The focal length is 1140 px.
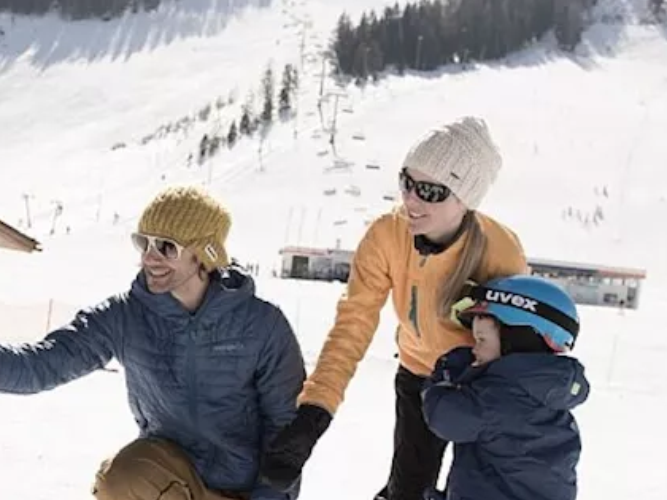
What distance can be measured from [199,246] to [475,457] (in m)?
1.17

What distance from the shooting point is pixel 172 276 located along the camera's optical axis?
3920 mm

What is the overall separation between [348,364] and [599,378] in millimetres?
21154

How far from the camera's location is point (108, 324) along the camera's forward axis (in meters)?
4.04

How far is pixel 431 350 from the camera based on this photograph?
4.43 metres

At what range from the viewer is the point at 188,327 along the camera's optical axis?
3937mm

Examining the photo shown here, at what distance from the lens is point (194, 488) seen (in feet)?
12.8

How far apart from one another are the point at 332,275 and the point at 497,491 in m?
54.4

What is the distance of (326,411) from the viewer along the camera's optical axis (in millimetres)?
3929

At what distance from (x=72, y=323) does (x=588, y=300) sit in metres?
57.9

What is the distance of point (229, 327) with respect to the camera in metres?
3.95

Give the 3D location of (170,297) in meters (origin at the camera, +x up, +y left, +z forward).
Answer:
(-0.17, 0.57, 3.96)

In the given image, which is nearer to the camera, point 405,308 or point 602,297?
point 405,308

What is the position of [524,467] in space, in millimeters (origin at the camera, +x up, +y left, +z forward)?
(-709, -604, 3822)

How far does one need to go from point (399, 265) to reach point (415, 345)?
0.31m

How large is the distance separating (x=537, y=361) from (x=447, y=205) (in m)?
0.71

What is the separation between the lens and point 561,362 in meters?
3.86

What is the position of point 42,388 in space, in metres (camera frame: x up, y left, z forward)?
(-0.49, 1.03, 3.90)

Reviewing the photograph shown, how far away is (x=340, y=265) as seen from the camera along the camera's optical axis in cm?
5932
